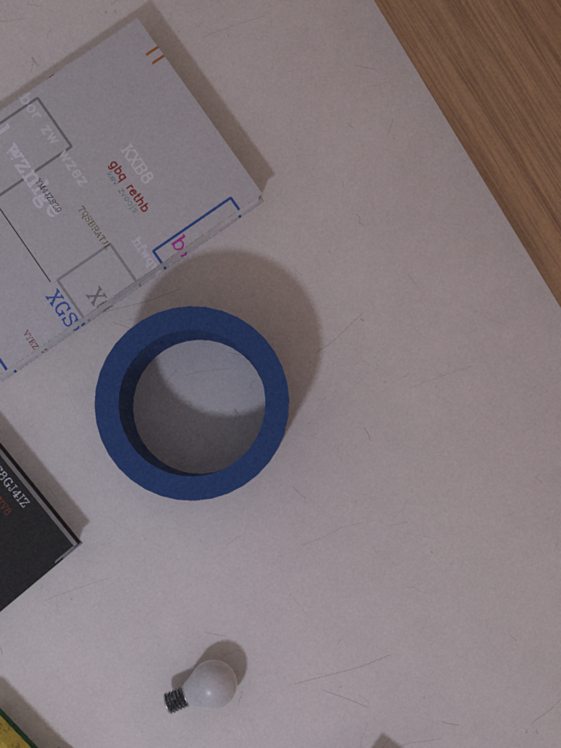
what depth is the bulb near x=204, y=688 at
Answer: 49.9 centimetres
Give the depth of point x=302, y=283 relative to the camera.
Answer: 54.1 centimetres
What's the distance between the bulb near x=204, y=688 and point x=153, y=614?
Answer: 5.2 centimetres
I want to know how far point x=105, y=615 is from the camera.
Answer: 52.7 centimetres
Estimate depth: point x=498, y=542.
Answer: 52.9 centimetres
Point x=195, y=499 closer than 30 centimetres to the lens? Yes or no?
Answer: No
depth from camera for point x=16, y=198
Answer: 52.5 centimetres
